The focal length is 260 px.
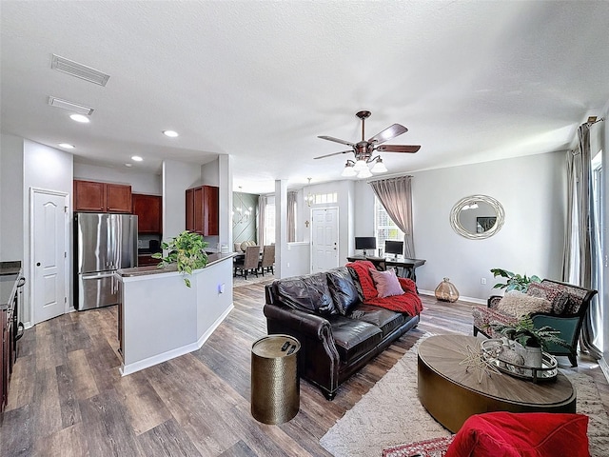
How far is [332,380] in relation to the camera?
7.16 ft

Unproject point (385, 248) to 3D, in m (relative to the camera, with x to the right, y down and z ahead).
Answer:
(1.93, 0.46, 6.08)

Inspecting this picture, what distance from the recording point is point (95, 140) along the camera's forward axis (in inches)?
146

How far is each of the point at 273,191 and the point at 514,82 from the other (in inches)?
281

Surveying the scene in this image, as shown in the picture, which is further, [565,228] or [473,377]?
[565,228]

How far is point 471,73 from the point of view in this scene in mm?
2094

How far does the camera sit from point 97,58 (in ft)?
6.25

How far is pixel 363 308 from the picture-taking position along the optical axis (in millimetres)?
3213

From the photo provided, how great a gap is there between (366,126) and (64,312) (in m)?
5.60

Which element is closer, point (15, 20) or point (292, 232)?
point (15, 20)

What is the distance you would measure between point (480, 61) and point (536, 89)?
0.87 meters

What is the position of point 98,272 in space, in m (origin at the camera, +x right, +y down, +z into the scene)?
(-3.71, 0.80, 4.62)

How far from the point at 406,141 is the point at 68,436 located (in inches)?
180

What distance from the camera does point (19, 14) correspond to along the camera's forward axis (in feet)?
4.99

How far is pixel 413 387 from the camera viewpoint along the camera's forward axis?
2334mm

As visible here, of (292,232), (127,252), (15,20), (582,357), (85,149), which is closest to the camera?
(15,20)

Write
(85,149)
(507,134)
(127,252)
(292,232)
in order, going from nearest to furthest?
(507,134), (85,149), (127,252), (292,232)

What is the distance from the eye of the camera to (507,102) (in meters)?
2.58

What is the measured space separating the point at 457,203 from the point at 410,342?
3265 millimetres

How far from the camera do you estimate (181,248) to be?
289 centimetres

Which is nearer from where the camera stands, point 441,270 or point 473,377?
point 473,377

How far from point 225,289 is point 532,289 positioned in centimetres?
428

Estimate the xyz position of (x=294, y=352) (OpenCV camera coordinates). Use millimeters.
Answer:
(-76, 947, 1960)
